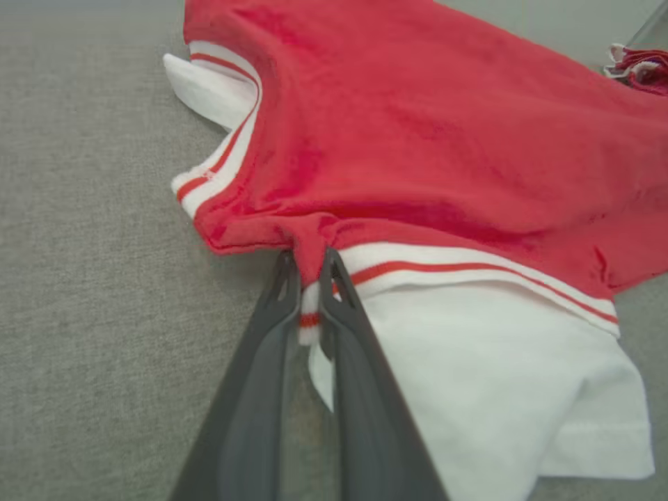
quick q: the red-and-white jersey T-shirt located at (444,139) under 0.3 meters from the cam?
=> yep
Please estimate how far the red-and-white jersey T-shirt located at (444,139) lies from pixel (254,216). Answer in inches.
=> It comes to 4.4 inches.
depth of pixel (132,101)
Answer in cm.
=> About 17.1 centimeters.
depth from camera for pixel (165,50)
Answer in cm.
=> Maybe 20.4 centimeters.
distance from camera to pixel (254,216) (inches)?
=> It's 4.7 inches away.
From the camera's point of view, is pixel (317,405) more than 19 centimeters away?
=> nope
